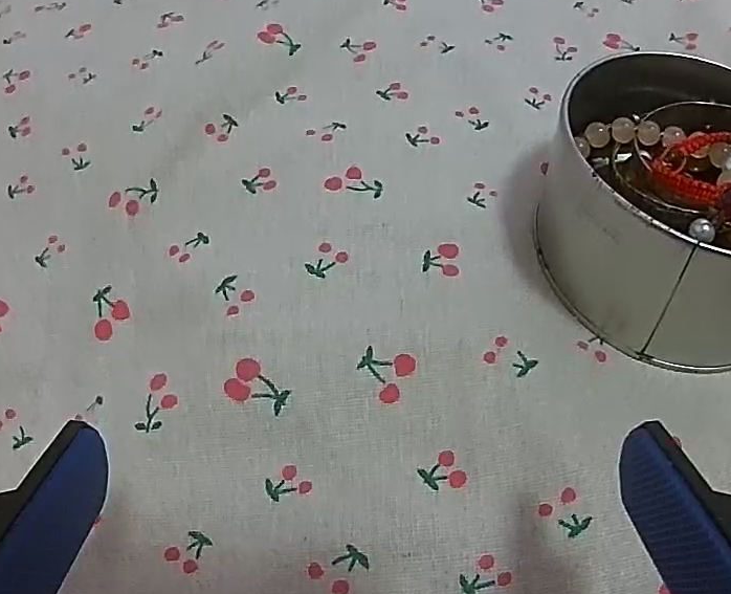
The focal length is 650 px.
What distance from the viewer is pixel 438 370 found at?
0.175m

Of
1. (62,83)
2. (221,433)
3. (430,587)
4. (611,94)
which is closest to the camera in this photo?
(430,587)

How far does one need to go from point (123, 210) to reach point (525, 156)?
14.4 centimetres

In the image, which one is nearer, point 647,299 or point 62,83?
point 647,299

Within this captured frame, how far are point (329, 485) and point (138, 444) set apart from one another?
55 millimetres

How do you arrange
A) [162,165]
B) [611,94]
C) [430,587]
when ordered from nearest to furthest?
[430,587] < [611,94] < [162,165]

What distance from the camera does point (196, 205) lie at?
0.215 m

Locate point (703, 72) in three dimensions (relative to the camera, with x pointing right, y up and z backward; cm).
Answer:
(11.8, 7.6, -19.3)

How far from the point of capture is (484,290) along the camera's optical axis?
7.46 inches

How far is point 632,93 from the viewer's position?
0.642 feet

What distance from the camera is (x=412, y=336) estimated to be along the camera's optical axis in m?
0.181

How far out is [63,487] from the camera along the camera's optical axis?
3.64 inches

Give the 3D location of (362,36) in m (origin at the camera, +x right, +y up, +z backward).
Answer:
(-0.001, 0.114, -0.266)

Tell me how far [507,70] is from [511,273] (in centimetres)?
10.5

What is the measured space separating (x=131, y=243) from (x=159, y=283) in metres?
0.022

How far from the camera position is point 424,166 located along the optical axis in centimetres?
22.0

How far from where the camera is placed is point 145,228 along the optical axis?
212mm

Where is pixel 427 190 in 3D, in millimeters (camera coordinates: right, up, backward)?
(21, 36, -213)

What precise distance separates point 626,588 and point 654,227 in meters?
0.089

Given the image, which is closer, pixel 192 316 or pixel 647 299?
pixel 647 299

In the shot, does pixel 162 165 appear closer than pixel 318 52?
Yes

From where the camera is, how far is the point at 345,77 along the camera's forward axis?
25.2 cm

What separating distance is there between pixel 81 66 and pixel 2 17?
9.4 centimetres
